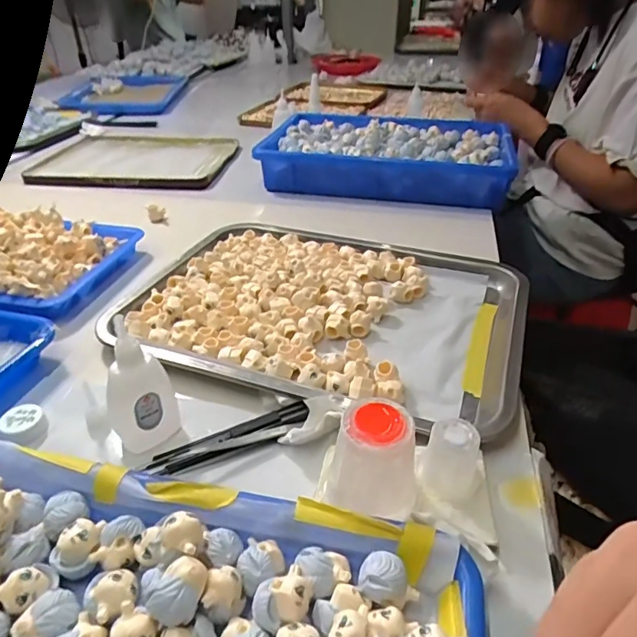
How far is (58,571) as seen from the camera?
25.9 cm

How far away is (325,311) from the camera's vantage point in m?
0.451

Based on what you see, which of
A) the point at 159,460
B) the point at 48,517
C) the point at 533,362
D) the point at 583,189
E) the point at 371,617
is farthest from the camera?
the point at 583,189

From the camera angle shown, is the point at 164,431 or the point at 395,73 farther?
the point at 395,73

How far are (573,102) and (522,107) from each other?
10.9 centimetres

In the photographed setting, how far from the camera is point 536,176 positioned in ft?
3.305

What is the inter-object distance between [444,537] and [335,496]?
0.213 feet

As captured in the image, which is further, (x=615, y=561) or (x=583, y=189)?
(x=583, y=189)

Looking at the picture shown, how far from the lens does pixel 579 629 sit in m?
0.118

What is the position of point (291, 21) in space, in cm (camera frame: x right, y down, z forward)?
(-8.1, -88.7, 150.3)

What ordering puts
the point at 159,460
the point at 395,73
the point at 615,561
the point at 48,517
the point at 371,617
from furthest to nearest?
1. the point at 395,73
2. the point at 159,460
3. the point at 48,517
4. the point at 371,617
5. the point at 615,561

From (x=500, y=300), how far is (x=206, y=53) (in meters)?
1.383

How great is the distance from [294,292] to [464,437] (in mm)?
235

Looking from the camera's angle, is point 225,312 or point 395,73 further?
point 395,73

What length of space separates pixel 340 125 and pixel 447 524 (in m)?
0.721

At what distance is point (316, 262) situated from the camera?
20.52 inches

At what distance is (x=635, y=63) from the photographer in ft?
2.596

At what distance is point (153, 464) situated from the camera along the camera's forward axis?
32.9cm

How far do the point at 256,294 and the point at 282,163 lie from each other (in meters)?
0.303

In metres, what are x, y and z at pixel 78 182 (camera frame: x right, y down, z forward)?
(-0.365, -0.207, 0.766)

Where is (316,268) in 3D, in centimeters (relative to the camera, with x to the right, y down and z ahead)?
(-0.2, -5.1, 51.5)

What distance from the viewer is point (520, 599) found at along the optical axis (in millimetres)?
262

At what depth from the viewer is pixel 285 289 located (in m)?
0.483
